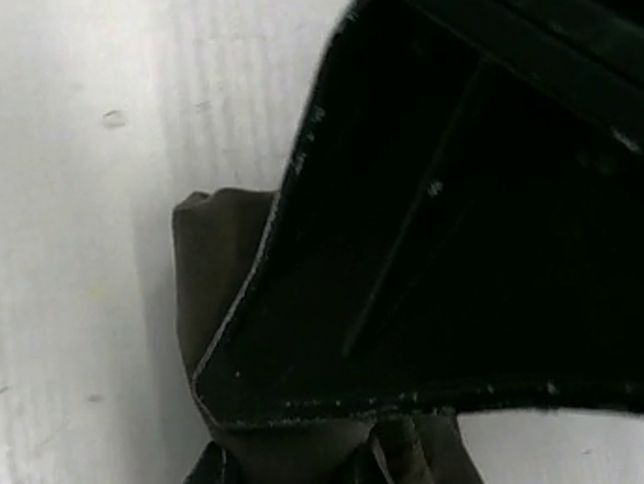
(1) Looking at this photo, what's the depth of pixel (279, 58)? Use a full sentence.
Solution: From where the picture was taken, pixel (279, 58) is about 19.0 centimeters away.
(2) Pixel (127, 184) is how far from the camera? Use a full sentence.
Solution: From where the picture was taken, pixel (127, 184) is about 17.6 centimeters away.
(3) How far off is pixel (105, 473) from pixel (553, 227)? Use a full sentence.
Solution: The estimated distance from pixel (105, 473) to pixel (553, 227) is 12.0 centimeters.
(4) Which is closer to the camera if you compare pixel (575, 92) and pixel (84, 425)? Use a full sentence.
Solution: Out of pixel (575, 92) and pixel (84, 425), closest to the camera is pixel (575, 92).
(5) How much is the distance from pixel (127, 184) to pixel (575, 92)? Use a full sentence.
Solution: The real-world distance between pixel (127, 184) and pixel (575, 92) is approximately 12.0 centimeters.
